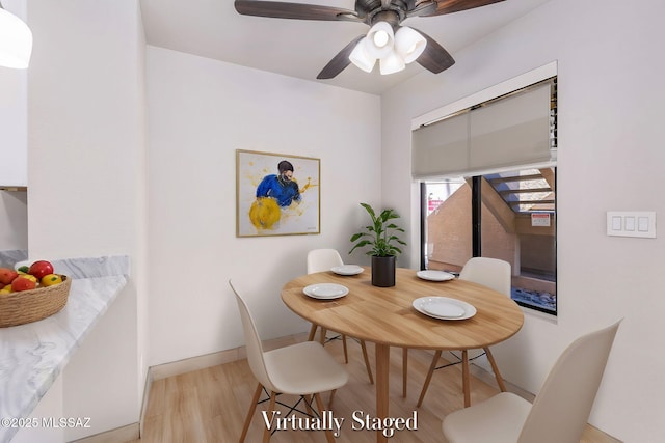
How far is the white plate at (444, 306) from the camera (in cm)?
129.6
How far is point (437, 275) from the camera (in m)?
1.92
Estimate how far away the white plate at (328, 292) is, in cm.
157.5
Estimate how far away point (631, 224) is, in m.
1.46
